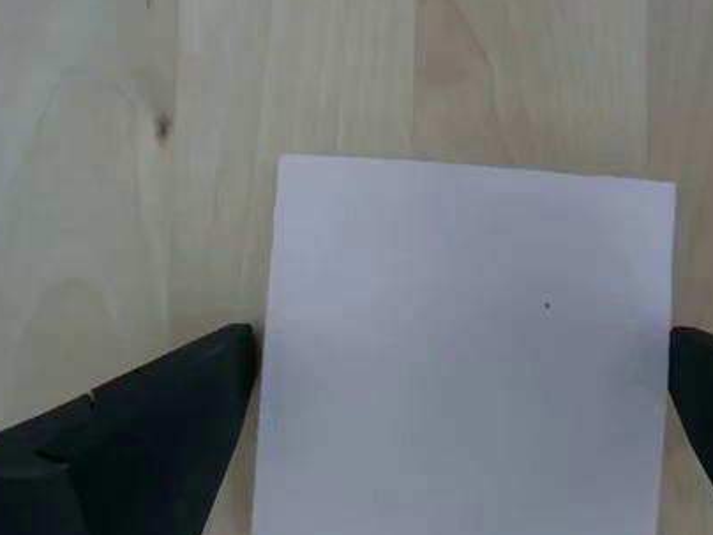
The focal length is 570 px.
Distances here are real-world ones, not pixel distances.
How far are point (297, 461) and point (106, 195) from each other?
2.40 inches

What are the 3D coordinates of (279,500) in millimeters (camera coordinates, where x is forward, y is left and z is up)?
(98, 13, -39)

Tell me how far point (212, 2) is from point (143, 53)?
0.017m

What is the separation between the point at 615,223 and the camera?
0.094 metres

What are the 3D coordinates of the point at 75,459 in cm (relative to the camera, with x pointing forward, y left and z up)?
(6.4, 3.0, -2.1)

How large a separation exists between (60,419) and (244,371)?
40 mm

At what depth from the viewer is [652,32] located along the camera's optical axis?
10.9cm

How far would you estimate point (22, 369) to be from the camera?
11.3cm

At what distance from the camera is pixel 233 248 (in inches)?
4.35

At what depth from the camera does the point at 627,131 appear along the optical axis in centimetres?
10.9

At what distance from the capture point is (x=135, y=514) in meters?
0.076

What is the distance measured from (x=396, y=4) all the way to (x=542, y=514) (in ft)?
0.322

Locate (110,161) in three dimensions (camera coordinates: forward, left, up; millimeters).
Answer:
(112, 46, 20)

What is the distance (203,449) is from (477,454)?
4.5cm

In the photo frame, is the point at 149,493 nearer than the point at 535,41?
Yes

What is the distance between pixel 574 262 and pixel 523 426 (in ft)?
0.096

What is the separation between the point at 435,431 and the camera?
96 millimetres

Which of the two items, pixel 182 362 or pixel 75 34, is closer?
pixel 182 362

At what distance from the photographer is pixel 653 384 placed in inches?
3.76

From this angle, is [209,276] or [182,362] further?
[209,276]

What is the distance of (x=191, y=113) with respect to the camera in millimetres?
112
